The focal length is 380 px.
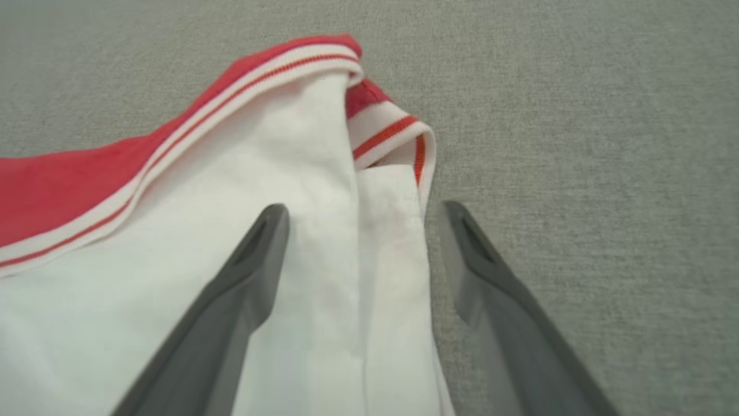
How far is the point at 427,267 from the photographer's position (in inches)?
4.64

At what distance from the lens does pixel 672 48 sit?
0.164 m

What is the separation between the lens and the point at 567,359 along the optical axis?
0.218ft

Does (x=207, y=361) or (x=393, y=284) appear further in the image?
(x=393, y=284)

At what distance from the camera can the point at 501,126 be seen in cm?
14.8

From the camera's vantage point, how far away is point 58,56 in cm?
24.0

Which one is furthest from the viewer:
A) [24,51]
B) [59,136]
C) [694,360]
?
[24,51]

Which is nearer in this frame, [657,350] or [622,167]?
[657,350]

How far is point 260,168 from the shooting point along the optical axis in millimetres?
120

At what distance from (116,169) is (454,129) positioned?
0.137m

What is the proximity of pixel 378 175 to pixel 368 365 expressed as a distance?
59 mm

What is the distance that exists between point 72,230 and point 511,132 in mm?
168

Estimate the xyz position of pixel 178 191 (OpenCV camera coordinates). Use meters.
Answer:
(-0.066, -0.005, 0.127)

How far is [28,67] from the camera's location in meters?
0.238

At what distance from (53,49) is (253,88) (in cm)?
24.9

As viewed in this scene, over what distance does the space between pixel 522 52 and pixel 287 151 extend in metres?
0.124

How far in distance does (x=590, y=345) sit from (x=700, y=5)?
18.6 centimetres

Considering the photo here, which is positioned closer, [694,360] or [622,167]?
[694,360]

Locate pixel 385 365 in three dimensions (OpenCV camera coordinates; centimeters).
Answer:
(0.4, 4.2, 10.4)

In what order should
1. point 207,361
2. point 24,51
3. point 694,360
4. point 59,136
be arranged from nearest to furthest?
1. point 207,361
2. point 694,360
3. point 59,136
4. point 24,51

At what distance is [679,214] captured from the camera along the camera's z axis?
12.1cm

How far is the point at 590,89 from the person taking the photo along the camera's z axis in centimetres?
15.5

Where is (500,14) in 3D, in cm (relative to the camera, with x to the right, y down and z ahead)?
(6.9, -10.2, 19.5)
